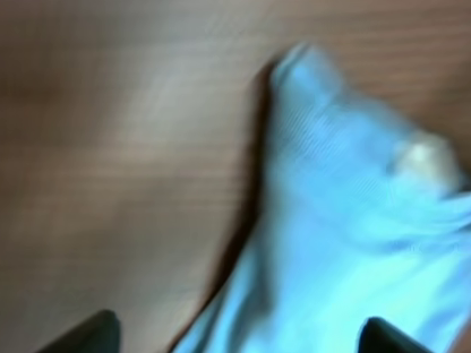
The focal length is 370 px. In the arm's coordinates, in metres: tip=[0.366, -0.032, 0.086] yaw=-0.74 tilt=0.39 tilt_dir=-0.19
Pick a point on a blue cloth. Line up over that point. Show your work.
Blue cloth: pixel (368, 248)
Going straight down, the gripper lands at: (176, 222)
Gap right in the picture ≈ 0.096 m
Gap up in the picture ≈ -0.015 m
Picture right, in the arm's axes = (cos(yaw), sin(yaw)) = (cos(-0.74), sin(-0.74)) = (0.738, -0.674)
Picture up, in the arm's axes = (-sin(yaw), cos(yaw)) = (0.674, 0.738)
Move = gap right × picture right + gap up × picture up = 0.096 × (0.738, -0.674) + (-0.015) × (0.674, 0.738) = (0.061, -0.076) m
Target = tip + move = (0.366, -0.032) + (0.061, -0.076) = (0.427, -0.108) m
Distance to move = √(0.061² + (-0.076)²) = 0.097 m
Already lined up (within 0.02 m)? 0.097 ≥ 0.02, so no
